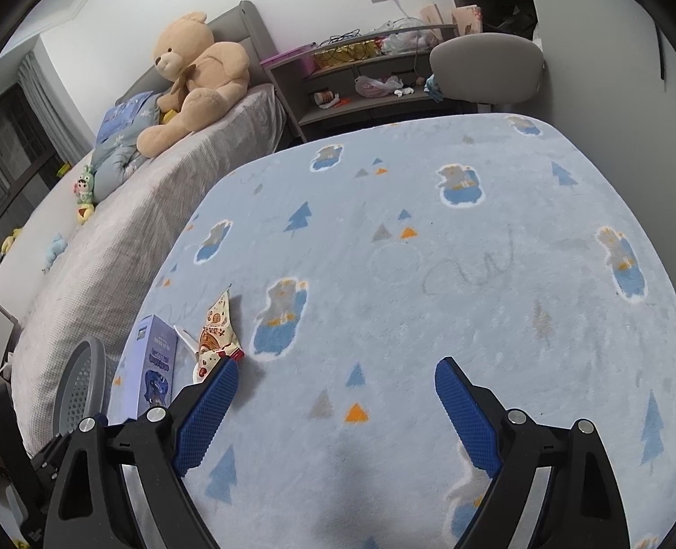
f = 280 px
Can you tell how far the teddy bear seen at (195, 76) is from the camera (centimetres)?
105.4 cm
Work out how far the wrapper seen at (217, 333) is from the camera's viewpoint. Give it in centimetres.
23.4 cm
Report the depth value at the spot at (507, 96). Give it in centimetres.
56.3 cm
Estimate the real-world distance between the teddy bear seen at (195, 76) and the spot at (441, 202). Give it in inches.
61.3 in
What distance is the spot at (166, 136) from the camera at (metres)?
1.017 m
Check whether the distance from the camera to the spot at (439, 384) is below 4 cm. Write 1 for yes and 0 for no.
0
